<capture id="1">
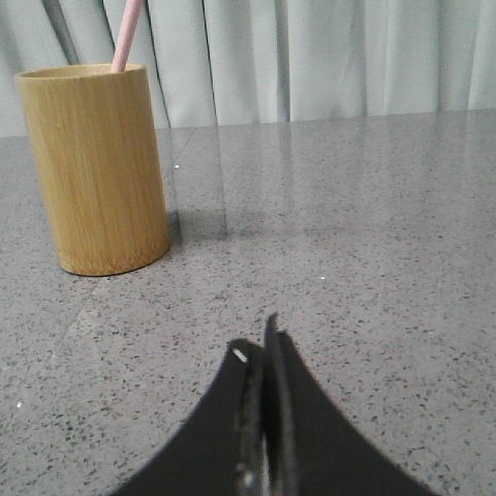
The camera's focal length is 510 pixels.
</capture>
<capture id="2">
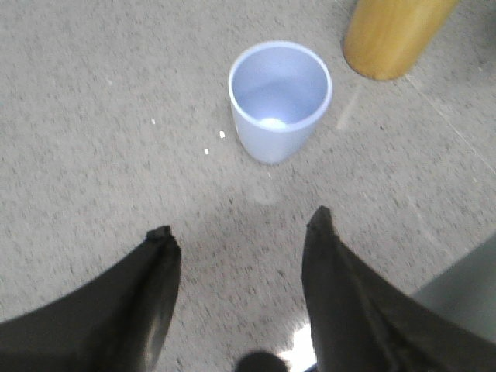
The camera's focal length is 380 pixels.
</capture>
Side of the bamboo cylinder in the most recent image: right.
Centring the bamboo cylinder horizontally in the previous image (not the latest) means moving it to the right.
